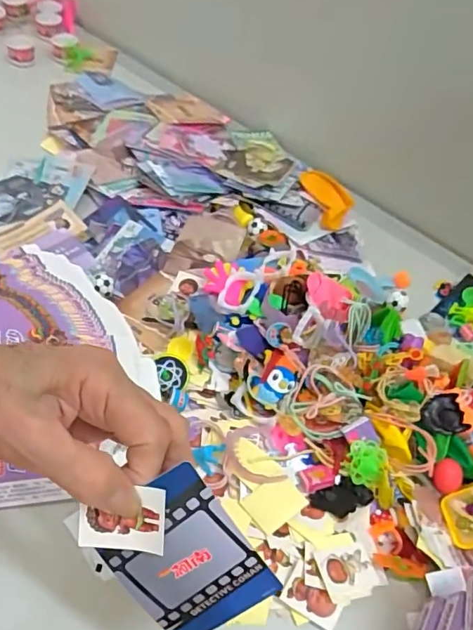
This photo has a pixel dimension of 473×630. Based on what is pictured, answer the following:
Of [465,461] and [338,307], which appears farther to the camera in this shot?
[338,307]

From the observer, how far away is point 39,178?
0.562m

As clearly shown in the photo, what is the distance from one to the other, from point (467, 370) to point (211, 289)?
0.753 feet

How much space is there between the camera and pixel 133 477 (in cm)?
20.6

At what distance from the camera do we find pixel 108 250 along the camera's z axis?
0.512 metres

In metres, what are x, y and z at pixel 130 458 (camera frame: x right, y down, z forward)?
(-0.047, 0.064, 0.208)

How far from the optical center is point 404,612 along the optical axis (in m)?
0.325

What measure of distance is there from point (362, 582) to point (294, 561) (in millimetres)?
46

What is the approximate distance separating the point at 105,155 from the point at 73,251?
0.489 feet

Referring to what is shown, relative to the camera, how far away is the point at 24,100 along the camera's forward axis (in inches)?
27.23

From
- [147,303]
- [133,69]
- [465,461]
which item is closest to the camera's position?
[465,461]

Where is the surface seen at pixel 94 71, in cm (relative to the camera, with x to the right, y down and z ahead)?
(-20.4, -31.6, 76.6)

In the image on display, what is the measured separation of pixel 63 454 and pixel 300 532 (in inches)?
8.32

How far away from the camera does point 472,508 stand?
1.177 feet

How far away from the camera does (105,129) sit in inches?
25.15

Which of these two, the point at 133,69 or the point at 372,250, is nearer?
the point at 372,250

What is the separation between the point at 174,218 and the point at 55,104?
0.845 feet

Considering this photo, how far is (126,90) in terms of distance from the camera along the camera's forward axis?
0.738m

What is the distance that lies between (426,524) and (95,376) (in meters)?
0.278

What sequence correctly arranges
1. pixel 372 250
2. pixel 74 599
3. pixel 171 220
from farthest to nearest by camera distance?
pixel 372 250 → pixel 171 220 → pixel 74 599

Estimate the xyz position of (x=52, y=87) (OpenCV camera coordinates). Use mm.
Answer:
(-250, -284, 721)

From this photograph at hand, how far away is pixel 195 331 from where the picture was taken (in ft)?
1.500

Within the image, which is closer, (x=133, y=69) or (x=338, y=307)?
(x=338, y=307)
